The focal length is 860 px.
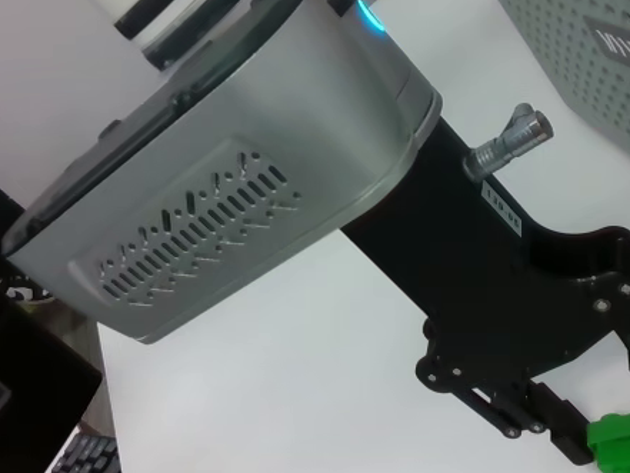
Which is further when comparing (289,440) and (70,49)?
(70,49)

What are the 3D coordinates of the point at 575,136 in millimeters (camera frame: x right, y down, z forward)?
(138, -53, 453)

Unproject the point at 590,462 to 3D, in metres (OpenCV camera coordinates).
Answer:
(0.102, 0.084, 0.320)

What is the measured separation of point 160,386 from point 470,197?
1.181 feet

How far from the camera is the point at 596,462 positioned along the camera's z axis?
0.323 metres

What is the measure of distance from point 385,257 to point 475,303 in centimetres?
3.3

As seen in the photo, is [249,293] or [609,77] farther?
[249,293]

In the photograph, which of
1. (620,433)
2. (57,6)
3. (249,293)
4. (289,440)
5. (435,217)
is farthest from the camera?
(57,6)

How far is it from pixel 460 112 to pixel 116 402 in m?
0.288

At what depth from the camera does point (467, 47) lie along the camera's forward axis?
1.907ft

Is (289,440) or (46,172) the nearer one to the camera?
(289,440)

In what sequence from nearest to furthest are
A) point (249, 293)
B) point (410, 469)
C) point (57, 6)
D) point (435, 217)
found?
1. point (435, 217)
2. point (410, 469)
3. point (249, 293)
4. point (57, 6)

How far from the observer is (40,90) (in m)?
0.755

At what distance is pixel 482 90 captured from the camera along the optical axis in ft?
1.763

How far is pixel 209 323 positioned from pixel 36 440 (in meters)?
0.310

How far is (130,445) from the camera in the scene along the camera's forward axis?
52.7cm

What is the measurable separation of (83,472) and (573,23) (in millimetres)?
713

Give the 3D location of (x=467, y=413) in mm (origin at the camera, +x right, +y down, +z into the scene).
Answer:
(67, 78, 379)

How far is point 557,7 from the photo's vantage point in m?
0.336

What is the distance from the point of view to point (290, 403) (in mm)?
460

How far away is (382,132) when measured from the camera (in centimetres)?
18.4

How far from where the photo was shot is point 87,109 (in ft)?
2.536

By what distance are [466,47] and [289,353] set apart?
24.5 cm
